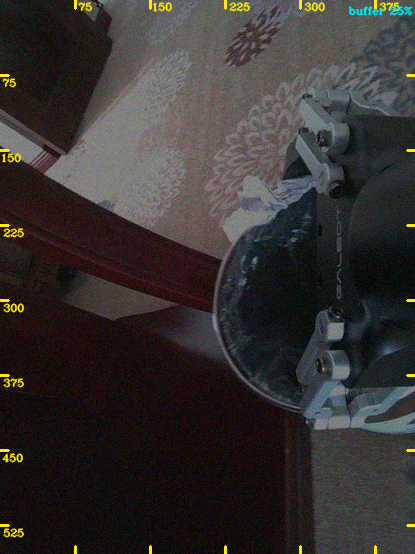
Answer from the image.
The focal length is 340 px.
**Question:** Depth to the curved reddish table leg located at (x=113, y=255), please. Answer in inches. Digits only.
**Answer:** 14.4

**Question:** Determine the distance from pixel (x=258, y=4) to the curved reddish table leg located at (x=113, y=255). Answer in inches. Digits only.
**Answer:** 44.5

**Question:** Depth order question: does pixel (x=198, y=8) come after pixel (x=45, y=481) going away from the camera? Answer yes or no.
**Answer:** yes

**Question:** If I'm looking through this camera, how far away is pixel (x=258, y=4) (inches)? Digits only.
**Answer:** 41.8

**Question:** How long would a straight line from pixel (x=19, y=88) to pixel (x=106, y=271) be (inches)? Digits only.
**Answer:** 68.7

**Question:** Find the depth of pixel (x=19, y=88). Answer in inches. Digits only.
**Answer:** 63.6

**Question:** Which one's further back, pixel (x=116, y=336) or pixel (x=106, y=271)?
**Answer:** pixel (x=116, y=336)

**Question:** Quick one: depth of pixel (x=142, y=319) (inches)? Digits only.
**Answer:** 28.4

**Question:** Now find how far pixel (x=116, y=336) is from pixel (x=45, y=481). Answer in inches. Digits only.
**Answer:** 11.4

